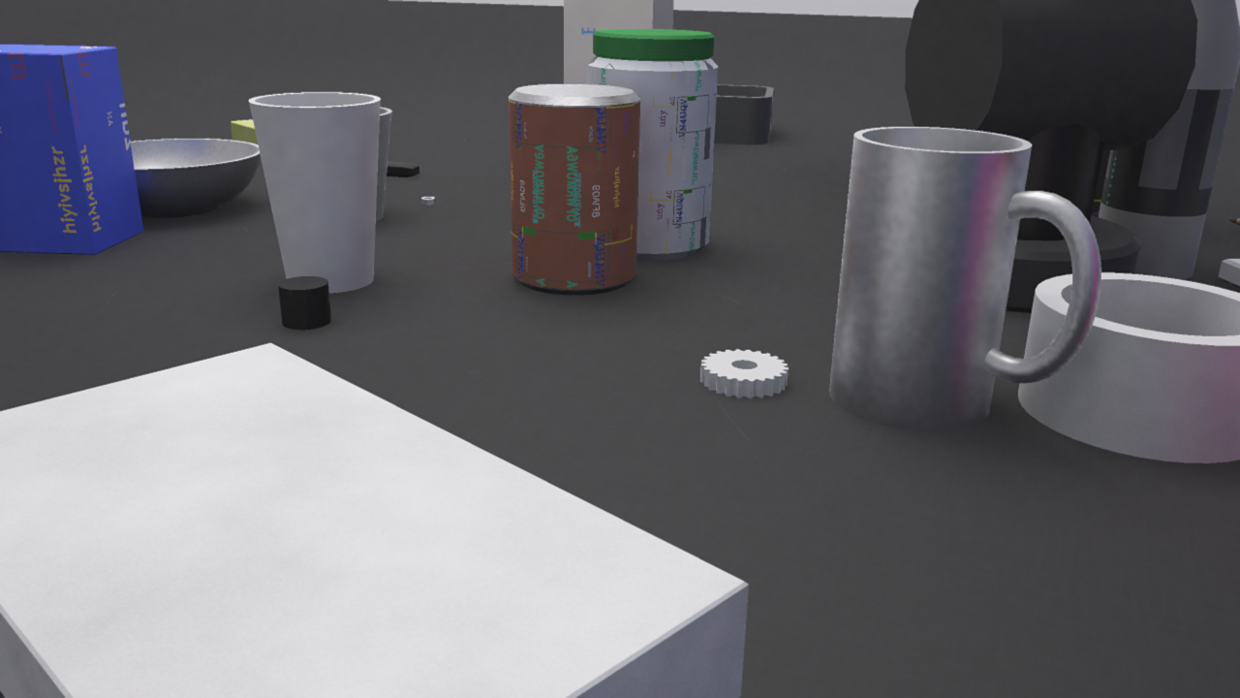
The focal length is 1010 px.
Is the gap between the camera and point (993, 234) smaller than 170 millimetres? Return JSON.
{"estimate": false}
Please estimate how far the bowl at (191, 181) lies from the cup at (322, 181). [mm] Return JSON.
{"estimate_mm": 211}
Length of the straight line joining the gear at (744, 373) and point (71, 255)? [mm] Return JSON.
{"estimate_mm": 447}
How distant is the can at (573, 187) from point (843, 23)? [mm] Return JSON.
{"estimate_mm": 3785}
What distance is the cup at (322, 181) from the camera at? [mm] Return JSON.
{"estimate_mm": 543}
